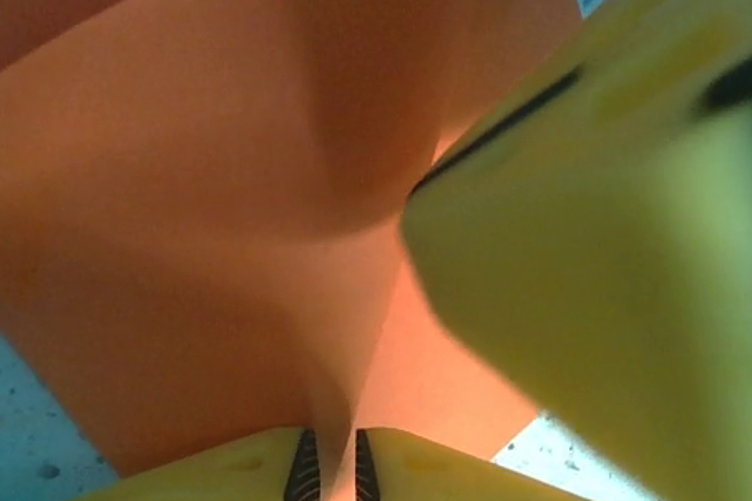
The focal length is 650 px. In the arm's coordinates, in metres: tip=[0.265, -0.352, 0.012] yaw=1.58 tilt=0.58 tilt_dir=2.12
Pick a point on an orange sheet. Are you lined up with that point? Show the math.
Orange sheet: pixel (151, 70)
Spot straight below the gripper: (324, 449)
Error right in the picture ≈ -0.023 m
Error up in the picture ≈ 0.054 m
Picture right, in the arm's axes = (cos(yaw), sin(yaw)) = (cos(1.58), sin(1.58)) = (-0.009, 1.000)
Picture up, in the arm's axes = (-sin(yaw), cos(yaw)) = (-1.000, -0.009)
Move = error right × picture right + error up × picture up = -0.023 × (-0.009, 1.000) + 0.054 × (-1.000, -0.009) = (-0.054, -0.023) m
New position = tip + move = (0.265, -0.352) + (-0.054, -0.023) = (0.211, -0.375) m
Length of the move = √((-0.054)² + (-0.023)²) = 0.059 m
Lined up (within 0.02 m)? 0.059 ≥ 0.02, so no
